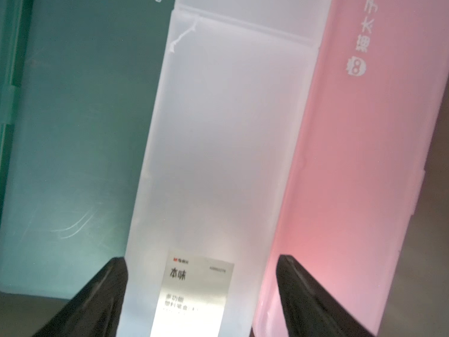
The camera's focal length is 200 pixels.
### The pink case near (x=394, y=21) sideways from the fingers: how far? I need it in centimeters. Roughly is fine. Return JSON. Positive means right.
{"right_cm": 10}

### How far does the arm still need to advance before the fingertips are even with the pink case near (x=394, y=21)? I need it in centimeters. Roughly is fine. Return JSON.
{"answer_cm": 7}

